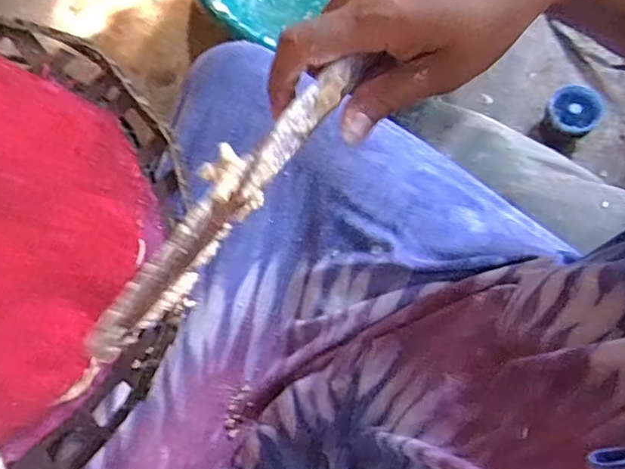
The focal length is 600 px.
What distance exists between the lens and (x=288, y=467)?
0.486m

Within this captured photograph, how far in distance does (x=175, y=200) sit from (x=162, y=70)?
1.351ft

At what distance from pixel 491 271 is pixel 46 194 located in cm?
35.8

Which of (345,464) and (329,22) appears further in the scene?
(345,464)

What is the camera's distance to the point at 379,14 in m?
0.265

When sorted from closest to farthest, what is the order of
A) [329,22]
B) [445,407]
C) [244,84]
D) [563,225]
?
[329,22]
[445,407]
[244,84]
[563,225]

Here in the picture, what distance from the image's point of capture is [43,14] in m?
0.855

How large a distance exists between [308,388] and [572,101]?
1.599 ft

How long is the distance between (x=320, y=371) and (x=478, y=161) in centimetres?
30.3

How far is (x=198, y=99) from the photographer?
1.854 ft

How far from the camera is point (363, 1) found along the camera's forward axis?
26.8 cm

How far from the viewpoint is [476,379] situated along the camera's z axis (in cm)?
41.3

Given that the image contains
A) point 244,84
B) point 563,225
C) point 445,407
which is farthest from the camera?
point 563,225

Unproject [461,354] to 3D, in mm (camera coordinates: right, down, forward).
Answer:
(109, 88, 443)

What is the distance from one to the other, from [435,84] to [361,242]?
9.90 inches

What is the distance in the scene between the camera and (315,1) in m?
0.838

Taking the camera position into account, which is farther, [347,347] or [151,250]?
[347,347]

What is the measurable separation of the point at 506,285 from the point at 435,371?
92mm

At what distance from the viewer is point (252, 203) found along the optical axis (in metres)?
0.256

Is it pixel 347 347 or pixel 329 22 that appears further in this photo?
pixel 347 347

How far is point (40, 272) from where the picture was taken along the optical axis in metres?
0.446

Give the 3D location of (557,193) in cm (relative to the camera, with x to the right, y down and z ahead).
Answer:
(26.3, -4.4, 64.7)

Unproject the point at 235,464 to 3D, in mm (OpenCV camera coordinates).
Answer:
(-66, 195, 514)
